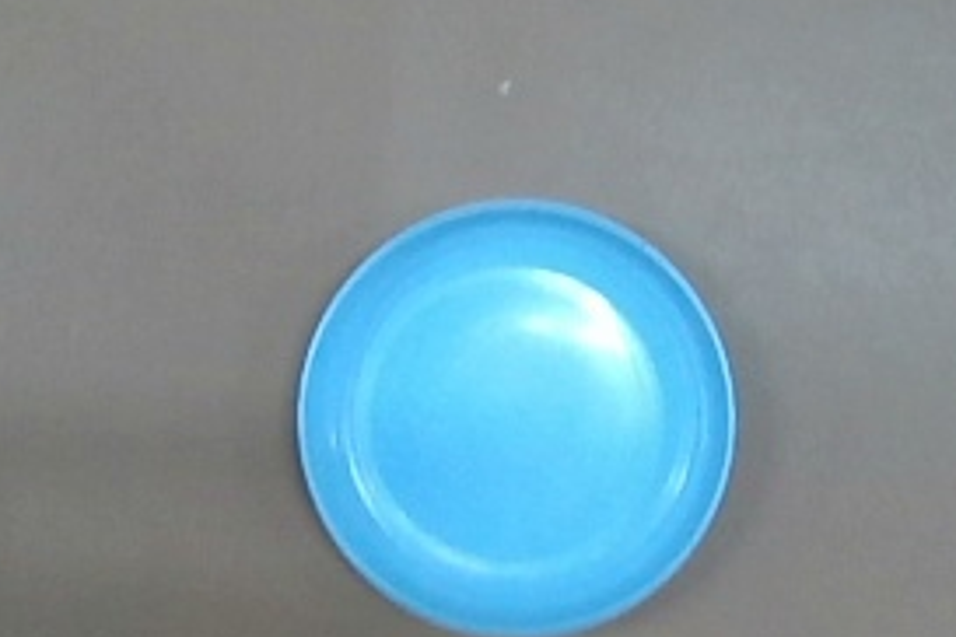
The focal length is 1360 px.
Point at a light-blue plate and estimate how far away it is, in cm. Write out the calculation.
Location: (516, 372)
Opposite edges: (364, 574), (671, 267)
Size in the image = sqrt((671 - 364)^2 + (574 - 267)^2) = 434 px
Actual size: about 19.9 cm
Depth = focal length * actual size / size in the image = 1360 * 19.9 / 434 = 62.4 cm
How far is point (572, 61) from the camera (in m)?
0.62
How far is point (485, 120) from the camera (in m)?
0.63
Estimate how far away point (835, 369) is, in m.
0.63
